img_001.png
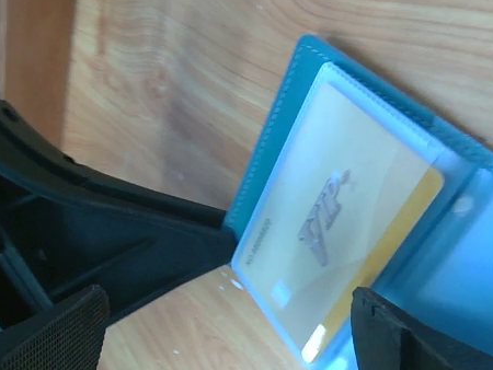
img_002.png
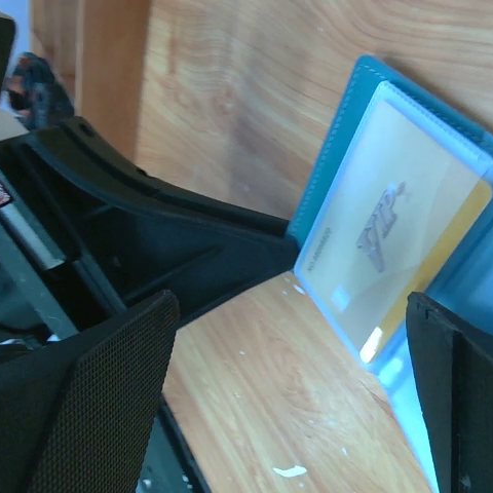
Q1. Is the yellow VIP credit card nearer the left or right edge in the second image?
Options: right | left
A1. right

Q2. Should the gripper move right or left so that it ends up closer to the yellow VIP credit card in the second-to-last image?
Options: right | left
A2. right

